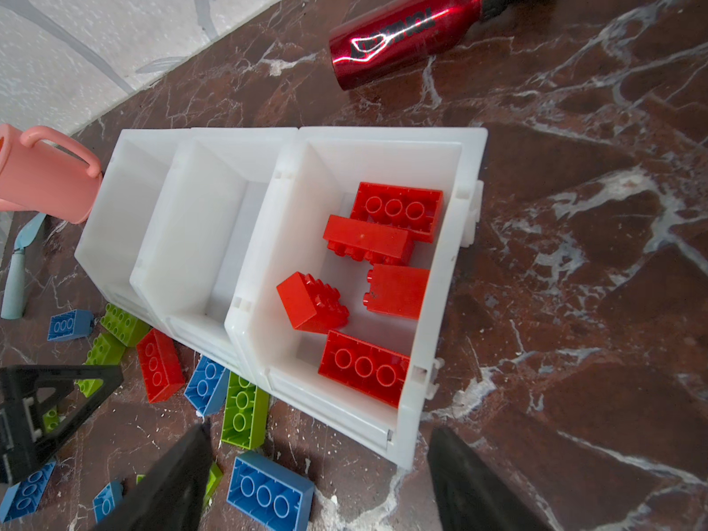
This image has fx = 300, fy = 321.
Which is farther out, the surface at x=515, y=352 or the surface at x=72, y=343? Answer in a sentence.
Between the surface at x=515, y=352 and the surface at x=72, y=343, the more distant from the lens is the surface at x=72, y=343.
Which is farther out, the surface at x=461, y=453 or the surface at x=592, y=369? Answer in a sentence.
Between the surface at x=461, y=453 and the surface at x=592, y=369, the more distant from the lens is the surface at x=592, y=369.
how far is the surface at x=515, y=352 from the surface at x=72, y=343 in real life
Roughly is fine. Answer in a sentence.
The segment joining the surface at x=72, y=343 and the surface at x=515, y=352 has a length of 21 in.
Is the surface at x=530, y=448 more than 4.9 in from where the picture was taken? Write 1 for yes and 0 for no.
1
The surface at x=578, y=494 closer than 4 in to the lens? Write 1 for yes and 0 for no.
0
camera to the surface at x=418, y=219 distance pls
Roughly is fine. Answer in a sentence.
The distance between the lens and the surface at x=418, y=219 is 9 in.
